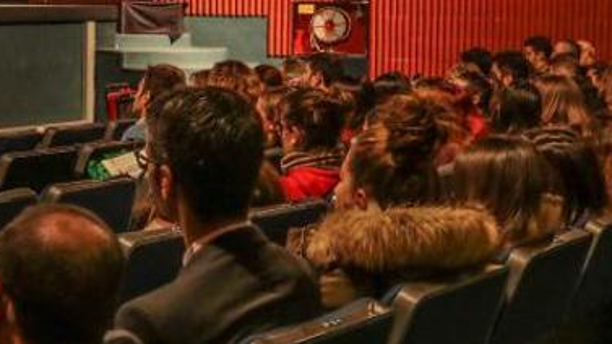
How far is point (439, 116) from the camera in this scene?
385 centimetres

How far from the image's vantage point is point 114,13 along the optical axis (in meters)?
11.6

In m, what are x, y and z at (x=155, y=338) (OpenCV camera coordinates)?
(-0.25, 0.27, 2.61)

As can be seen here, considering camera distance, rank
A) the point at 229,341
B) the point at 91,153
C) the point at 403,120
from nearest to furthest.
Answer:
the point at 229,341 → the point at 403,120 → the point at 91,153

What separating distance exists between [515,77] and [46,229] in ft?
19.2

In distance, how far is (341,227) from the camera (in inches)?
123

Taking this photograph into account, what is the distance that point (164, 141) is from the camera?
2.88 meters

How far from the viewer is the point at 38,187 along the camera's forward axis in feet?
17.9

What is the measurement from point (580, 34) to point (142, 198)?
9.55m

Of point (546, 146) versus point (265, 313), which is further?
point (546, 146)

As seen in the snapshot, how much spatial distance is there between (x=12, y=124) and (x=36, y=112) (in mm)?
295

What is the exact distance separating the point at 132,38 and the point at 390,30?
2241 mm

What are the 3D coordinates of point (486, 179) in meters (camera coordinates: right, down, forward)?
(0.41, 0.02, 3.70)

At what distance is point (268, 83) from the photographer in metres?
6.96

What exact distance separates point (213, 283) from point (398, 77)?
4.44 m

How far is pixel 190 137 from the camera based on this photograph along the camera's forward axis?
112 inches

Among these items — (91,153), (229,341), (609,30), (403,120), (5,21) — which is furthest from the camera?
(609,30)

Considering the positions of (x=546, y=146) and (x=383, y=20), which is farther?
(x=383, y=20)

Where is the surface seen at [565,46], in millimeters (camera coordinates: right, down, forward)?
(1696, -825, 10610)

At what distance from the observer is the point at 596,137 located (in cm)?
451

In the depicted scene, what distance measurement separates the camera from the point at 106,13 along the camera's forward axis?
11.4 metres

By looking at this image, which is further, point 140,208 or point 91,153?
point 91,153

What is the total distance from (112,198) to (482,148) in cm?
130
